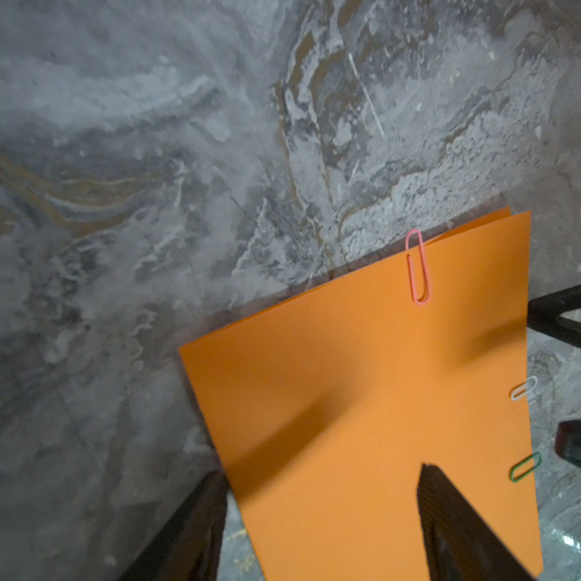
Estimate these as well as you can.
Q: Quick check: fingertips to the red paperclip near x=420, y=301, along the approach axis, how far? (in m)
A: 0.049 m in the pointing direction.
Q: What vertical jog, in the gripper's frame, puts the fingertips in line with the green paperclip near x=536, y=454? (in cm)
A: It's 7.7 cm down in the gripper's frame.
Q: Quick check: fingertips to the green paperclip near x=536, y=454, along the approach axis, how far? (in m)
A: 0.070 m in the pointing direction.
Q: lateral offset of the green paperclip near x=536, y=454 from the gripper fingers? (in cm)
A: It's 12.6 cm to the right.
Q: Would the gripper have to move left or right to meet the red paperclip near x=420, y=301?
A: It's right for the red paperclip near x=420, y=301.
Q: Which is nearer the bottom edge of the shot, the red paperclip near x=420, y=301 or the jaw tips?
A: The jaw tips are nearer the bottom of the shot than the red paperclip near x=420, y=301.
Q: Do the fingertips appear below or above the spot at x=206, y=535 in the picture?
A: The fingertips appear above the spot at x=206, y=535 in the picture.
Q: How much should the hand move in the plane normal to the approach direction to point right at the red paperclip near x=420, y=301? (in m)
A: Go 0.037 m to the right and 0.030 m up.
